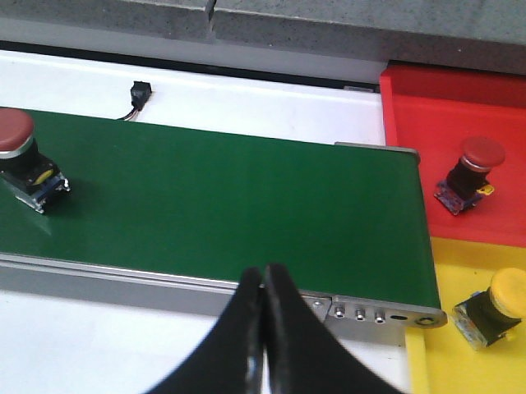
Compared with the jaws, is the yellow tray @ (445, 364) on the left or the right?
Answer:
right
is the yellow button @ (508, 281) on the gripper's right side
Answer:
yes
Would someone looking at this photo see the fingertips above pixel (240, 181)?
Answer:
No.
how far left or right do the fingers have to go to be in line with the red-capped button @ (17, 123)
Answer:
From here, 16.7 cm left.
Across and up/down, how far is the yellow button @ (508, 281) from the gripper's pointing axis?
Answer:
The gripper should go 17.1 cm right and 9.3 cm down.
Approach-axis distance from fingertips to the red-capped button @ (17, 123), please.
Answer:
About 17.2 cm along the axis.
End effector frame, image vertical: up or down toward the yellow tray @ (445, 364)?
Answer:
Down, in the camera frame.
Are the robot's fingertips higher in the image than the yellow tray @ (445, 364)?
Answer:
Yes.
